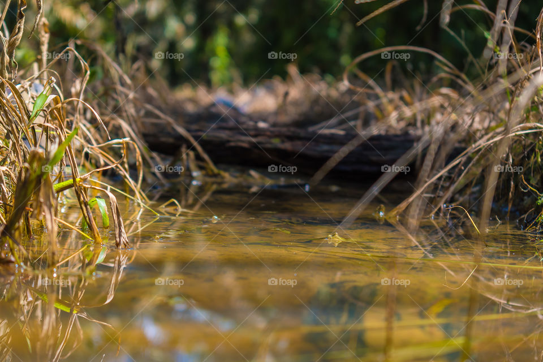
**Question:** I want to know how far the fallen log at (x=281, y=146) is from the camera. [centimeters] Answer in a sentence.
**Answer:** Along the camera's viewing axis, the fallen log at (x=281, y=146) is 236.3 centimeters out.

